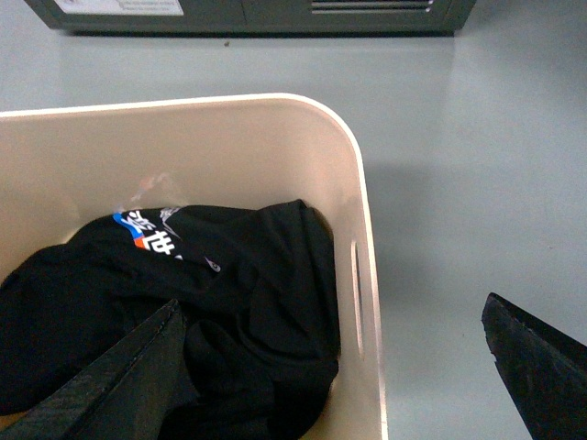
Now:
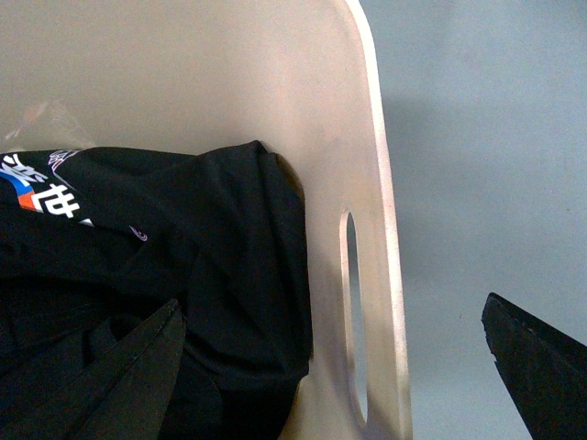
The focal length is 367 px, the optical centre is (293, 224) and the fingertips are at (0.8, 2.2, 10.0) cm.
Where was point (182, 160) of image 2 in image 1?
[247, 213]
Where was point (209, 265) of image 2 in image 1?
[267, 286]
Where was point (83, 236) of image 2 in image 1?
[176, 267]
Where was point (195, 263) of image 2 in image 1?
[257, 285]
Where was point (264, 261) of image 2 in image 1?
[305, 282]
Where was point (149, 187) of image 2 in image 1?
[226, 232]
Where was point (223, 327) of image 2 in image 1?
[276, 330]
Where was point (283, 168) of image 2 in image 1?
[318, 217]
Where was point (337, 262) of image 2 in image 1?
[351, 283]
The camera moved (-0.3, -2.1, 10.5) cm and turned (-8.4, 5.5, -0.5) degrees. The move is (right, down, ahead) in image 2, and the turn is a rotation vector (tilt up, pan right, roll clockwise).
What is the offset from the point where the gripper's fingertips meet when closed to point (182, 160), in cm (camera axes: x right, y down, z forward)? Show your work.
In image 1: (247, 213)
Lens distortion: small
Without the rotation = (247, 213) rotated by (8.4, -5.5, 0.5) degrees = (210, 157)
Shift in x = 210 - 182 = 28 px
Pixels from centre = 210 - 293 = -83 px
Depth = (focal length * move right - pixels from centre * move ahead) / shift = (367 * (-0.3) - (-83) * 10.5) / 28 = (-110.1 - (-871.5)) / 28 = 761.4 / 28 = 27.2 cm
Right of the camera = (x - centre x) * depth / focal length = (182 - 293) * 27.2 / 367 = -8.2 cm
Down from the camera = (y - centre y) * depth / focal length = (160 - 224) * 27.2 / 367 = -4.7 cm
From the fingertips = (right, down, depth) - fingertips = (-8.2, -4.7, 27.2) - (0.8, 2.2, 10.0) = (-9.0, -6.9, 17.2) cm
Between the fingers? no
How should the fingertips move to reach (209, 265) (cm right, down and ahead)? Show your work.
In image 1: (267, 286)
Lens distortion: small
Without the rotation = (267, 286) rotated by (8.4, -5.5, 0.5) degrees = (231, 232)
Shift in y = 232 - 265 = -33 px
Pixels from centre = 232 - 224 = 8 px
Depth = (focal length * move down - pixels from centre * move ahead) / shift = (367 * (-2.1) - 8 * 10.5) / (-33) = (-770.7 - 84) / (-33) = -854.7 / (-33) = 25.9 cm
Right of the camera = (x - centre x) * depth / focal length = (209 - 293) * 25.9 / 367 = -5.9 cm
Down from the camera = (y - centre y) * depth / focal length = (265 - 224) * 25.9 / 367 = 2.9 cm
From the fingertips = (right, down, depth) - fingertips = (-5.9, 2.9, 25.9) - (0.8, 2.2, 10.0) = (-6.7, 0.7, 15.9) cm
Between the fingers? no
